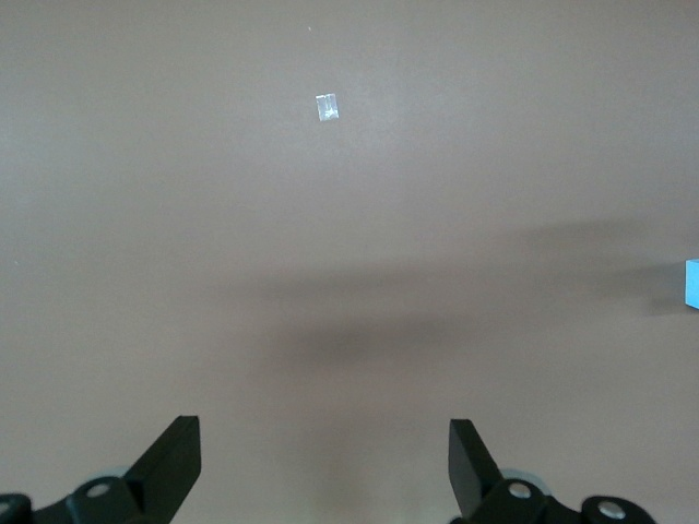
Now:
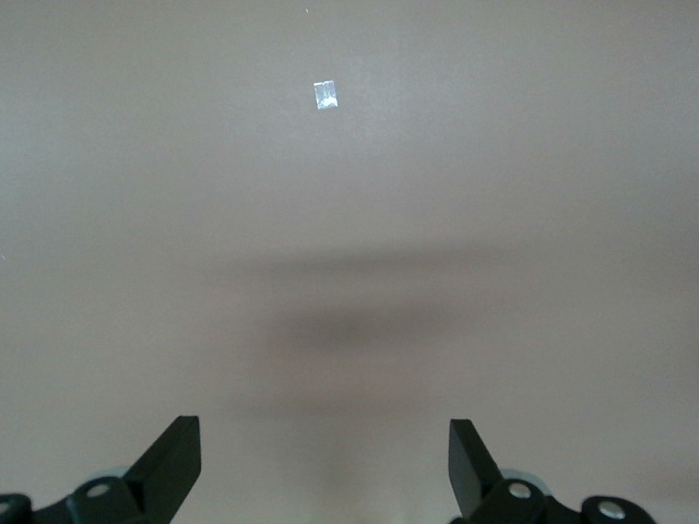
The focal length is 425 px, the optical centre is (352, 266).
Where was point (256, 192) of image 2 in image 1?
[260, 200]
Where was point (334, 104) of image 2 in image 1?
[336, 115]
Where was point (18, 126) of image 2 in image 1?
[34, 138]
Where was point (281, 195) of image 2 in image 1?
[285, 203]
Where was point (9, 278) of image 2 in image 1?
[22, 285]
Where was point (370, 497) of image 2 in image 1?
[373, 499]
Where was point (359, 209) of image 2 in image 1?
[360, 215]
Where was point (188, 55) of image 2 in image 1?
[197, 70]
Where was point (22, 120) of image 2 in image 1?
[39, 133]
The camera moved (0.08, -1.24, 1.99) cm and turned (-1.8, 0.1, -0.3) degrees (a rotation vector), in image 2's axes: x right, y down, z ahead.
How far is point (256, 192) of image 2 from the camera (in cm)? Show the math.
In image 1: (260, 200)
Lens distortion: small
Without the rotation = (260, 200) rotated by (1.8, -0.1, 0.3) degrees = (259, 186)
Shift in y = 186 - 192 = -6 px, too small to triangulate
Estimated depth ≈ 53.1 cm
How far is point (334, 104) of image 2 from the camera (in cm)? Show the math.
In image 1: (336, 115)
Lens distortion: small
Without the rotation = (336, 115) rotated by (1.8, -0.1, 0.3) degrees = (336, 100)
Shift in y = 100 - 104 = -4 px, too small to triangulate
Estimated depth ≈ 50.1 cm
